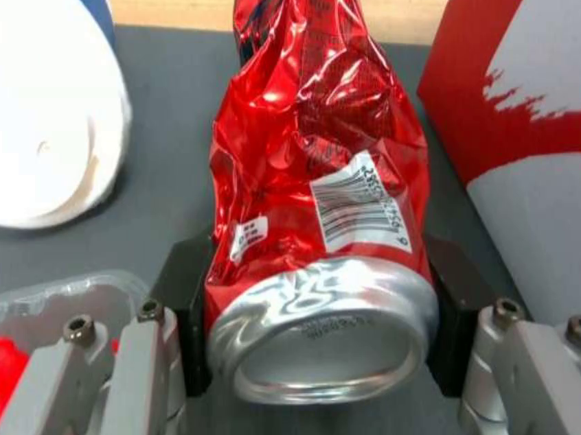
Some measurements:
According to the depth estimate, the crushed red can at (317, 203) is 9 cm from the camera.
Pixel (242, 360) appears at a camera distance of 9 cm.
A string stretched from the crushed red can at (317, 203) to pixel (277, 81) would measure 3 cm.
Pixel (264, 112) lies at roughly 10 cm from the camera.
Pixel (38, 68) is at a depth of 13 cm.
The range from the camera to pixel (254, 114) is 10 cm.
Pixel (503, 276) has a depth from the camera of 16 cm.
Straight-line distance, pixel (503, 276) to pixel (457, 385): 8 cm.
